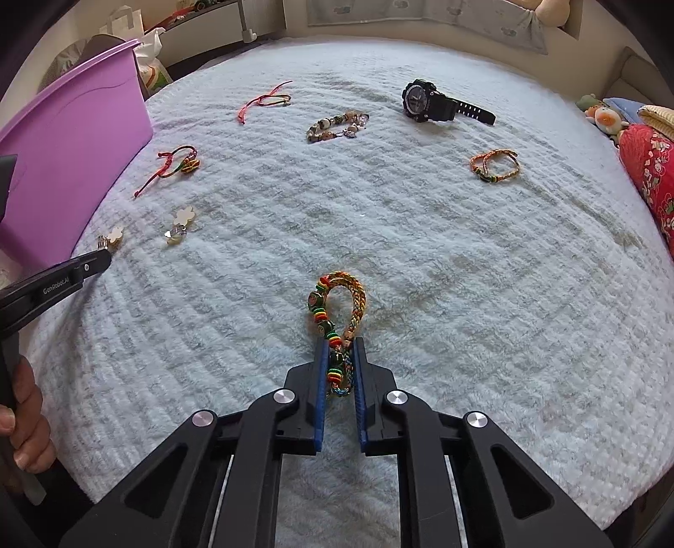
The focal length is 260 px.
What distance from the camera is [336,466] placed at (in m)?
0.097

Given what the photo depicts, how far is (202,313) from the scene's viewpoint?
13.6 cm

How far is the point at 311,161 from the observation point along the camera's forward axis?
20.0 cm

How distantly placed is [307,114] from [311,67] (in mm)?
280

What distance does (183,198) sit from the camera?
0.616ft

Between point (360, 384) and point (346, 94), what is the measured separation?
0.366 metres

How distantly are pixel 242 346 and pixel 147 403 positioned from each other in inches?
2.88

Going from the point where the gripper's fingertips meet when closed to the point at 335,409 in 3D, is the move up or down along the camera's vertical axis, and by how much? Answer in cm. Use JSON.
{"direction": "down", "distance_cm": 2.0}

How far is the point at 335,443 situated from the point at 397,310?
0.074 m

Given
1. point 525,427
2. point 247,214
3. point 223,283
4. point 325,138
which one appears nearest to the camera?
point 525,427

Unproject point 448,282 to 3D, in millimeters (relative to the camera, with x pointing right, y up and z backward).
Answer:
(64, 3, -141)

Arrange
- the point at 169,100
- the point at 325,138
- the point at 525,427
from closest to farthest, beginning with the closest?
1. the point at 525,427
2. the point at 325,138
3. the point at 169,100

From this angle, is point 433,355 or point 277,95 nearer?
point 433,355

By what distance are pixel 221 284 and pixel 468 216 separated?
0.568 ft

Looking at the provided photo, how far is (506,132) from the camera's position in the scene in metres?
0.248

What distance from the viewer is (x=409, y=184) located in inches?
7.21

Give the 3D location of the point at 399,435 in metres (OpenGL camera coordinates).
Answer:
(0.018, -0.043, -0.066)

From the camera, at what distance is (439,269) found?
0.144 metres

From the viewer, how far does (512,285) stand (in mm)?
139

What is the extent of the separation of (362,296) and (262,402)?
0.075m

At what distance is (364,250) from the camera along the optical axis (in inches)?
5.99

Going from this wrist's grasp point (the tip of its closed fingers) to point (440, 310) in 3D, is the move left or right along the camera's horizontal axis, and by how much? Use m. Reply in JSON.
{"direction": "right", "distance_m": 0.054}

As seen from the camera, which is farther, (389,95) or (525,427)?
(389,95)

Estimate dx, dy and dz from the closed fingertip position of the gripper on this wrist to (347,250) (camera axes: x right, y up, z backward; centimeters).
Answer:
(0.4, 5.8, -2.3)

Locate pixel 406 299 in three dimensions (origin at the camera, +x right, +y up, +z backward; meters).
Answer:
(0.037, -0.006, -0.136)

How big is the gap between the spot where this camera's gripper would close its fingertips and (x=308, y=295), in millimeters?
38

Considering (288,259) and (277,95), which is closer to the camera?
(288,259)
